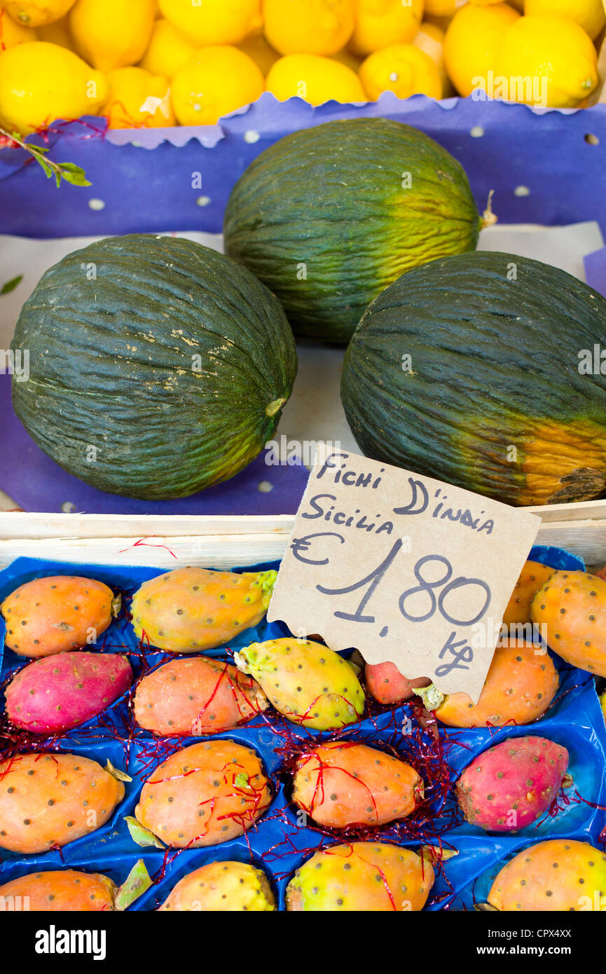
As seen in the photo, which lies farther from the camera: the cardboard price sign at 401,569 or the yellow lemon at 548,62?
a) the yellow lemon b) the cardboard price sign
a

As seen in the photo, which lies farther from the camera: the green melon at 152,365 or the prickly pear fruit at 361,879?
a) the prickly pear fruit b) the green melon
b

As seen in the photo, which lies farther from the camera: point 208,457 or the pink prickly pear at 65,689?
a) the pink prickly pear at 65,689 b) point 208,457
b

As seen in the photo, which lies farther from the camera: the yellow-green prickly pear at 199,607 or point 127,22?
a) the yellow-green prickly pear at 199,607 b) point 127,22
b

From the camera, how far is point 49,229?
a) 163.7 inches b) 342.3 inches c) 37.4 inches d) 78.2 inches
c

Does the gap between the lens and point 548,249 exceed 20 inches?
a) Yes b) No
a

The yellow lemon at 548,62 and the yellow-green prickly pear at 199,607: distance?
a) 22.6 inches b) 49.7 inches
a

